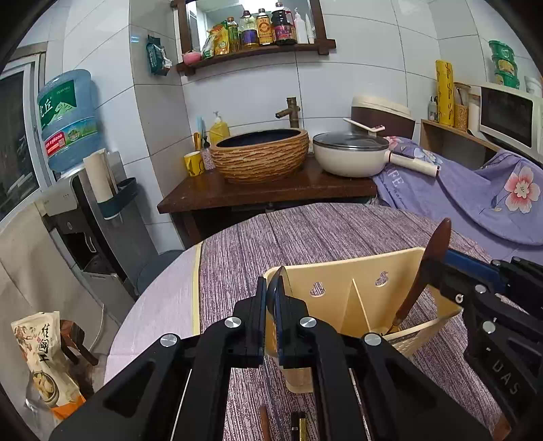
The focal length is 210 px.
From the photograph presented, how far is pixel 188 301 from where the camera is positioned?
320 millimetres

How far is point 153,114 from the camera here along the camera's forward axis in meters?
0.652

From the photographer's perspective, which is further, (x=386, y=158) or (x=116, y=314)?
(x=116, y=314)

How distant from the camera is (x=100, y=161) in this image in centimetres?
47.2

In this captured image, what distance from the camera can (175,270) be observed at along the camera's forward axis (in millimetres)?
387

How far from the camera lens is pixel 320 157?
0.670 metres

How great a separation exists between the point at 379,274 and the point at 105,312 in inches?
48.87

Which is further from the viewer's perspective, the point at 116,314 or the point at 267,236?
the point at 116,314

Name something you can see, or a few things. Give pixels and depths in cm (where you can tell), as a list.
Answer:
- cream plastic utensil holder [343, 299]: 17.4 cm
- dark utensil [300, 426]
- wooden counter [265, 192]: 65.6 cm
- white pan [351, 153]: 57.9 cm
- woven basin [260, 154]: 62.3 cm
- water dispenser [68, 129]

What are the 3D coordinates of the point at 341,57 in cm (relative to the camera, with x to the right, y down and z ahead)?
(34.3, -83.3, 72.0)

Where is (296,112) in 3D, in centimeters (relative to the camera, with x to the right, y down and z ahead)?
(11.4, -52.6, 84.1)

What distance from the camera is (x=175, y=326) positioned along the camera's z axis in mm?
280

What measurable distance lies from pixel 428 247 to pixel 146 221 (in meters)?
0.993

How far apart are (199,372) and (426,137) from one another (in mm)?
1340

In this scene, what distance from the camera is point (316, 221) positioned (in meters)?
0.473

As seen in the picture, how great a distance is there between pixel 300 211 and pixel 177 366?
0.483 m

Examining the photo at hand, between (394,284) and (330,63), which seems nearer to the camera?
(394,284)

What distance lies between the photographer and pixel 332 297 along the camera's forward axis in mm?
172
